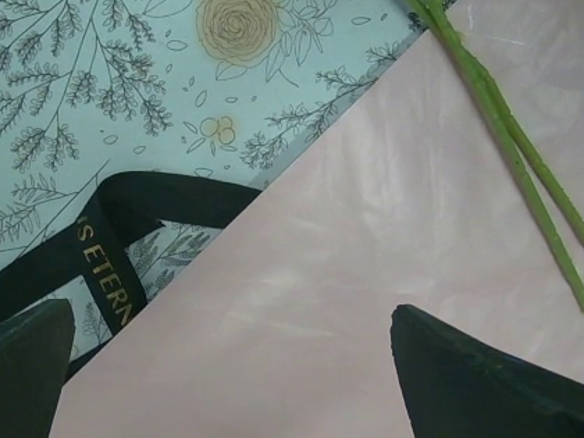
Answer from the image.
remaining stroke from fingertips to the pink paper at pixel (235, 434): 32 millimeters
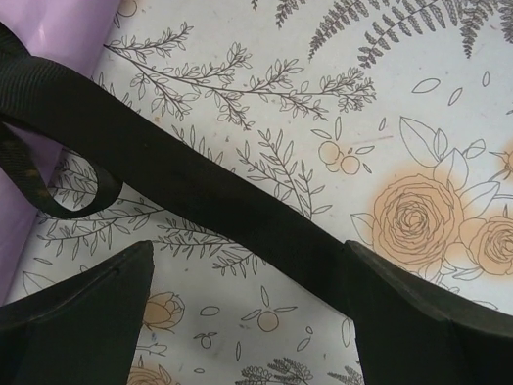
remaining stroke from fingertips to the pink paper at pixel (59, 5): 43 millimeters
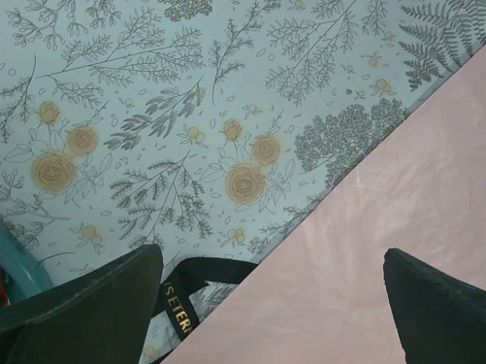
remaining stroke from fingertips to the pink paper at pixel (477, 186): 203 millimeters
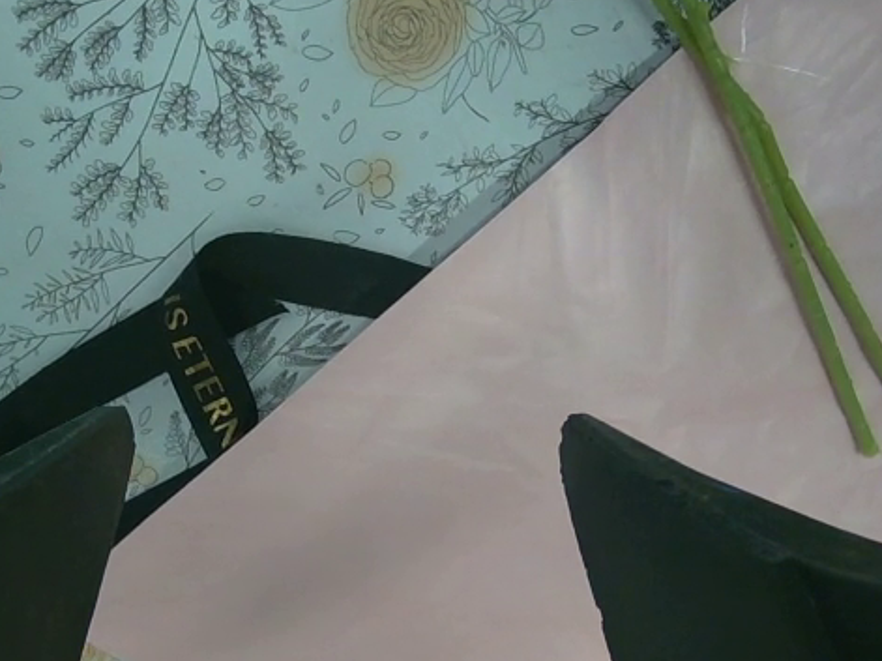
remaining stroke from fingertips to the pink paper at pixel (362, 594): 28 millimeters
